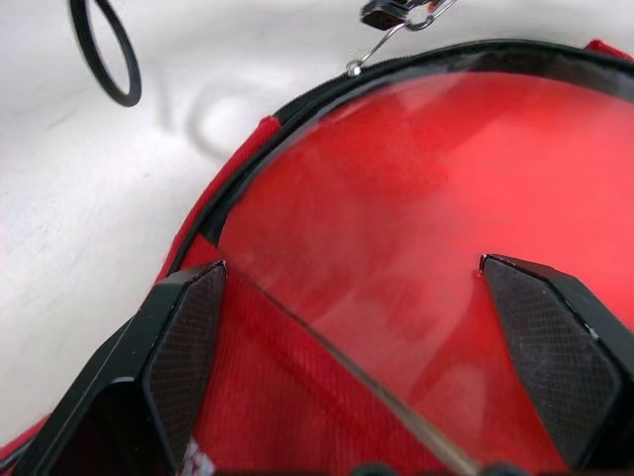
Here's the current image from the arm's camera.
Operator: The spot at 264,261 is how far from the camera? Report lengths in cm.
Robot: 10.6 cm.
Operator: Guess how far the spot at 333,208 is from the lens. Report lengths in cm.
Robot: 11.4 cm.
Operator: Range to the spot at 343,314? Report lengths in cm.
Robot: 9.8 cm.
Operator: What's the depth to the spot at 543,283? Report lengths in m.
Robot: 0.076 m.
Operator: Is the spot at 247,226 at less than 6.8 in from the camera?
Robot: Yes.
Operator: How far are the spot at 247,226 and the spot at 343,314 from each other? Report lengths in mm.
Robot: 37 mm.
